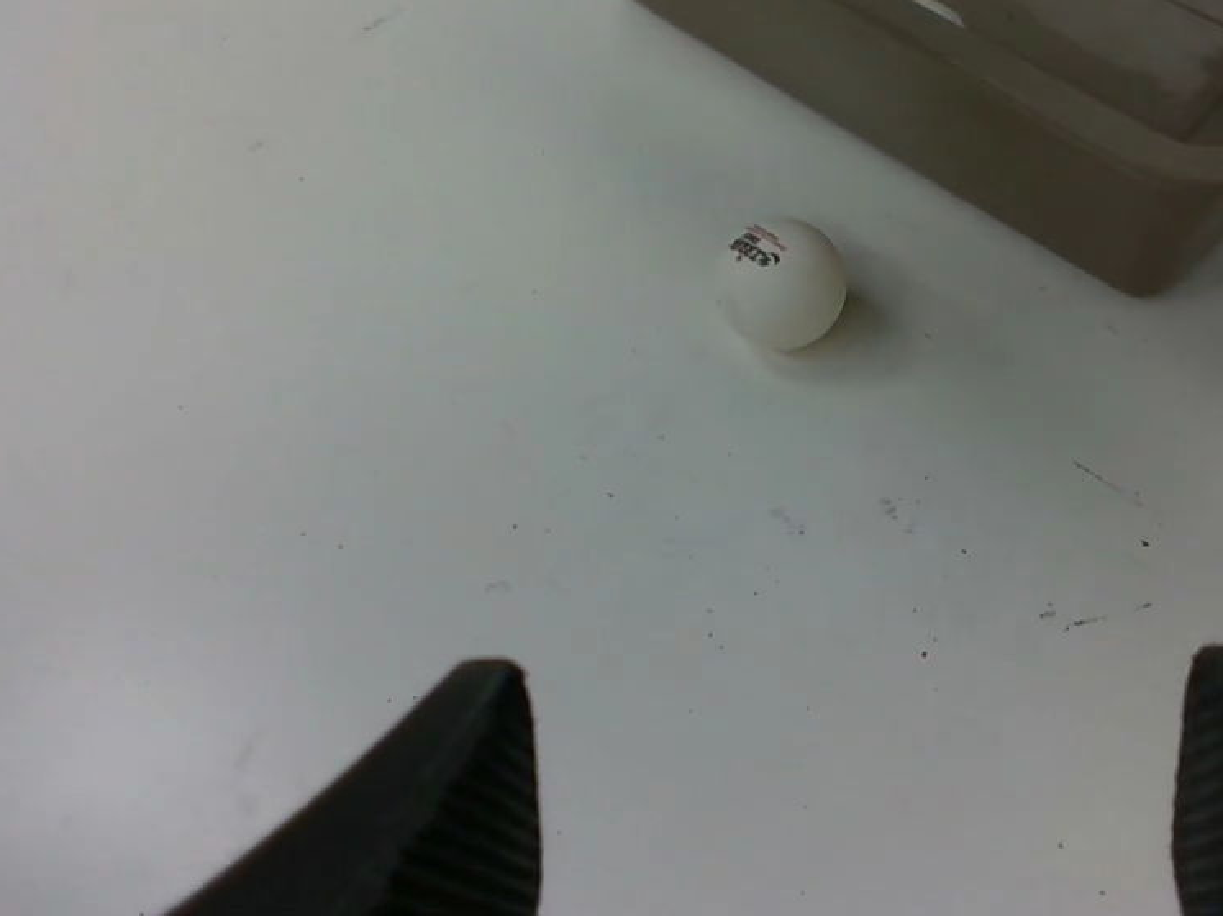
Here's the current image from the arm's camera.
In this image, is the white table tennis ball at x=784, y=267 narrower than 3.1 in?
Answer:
yep
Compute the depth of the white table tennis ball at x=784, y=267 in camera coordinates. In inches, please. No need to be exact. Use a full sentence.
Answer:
The depth of the white table tennis ball at x=784, y=267 is 17 in.
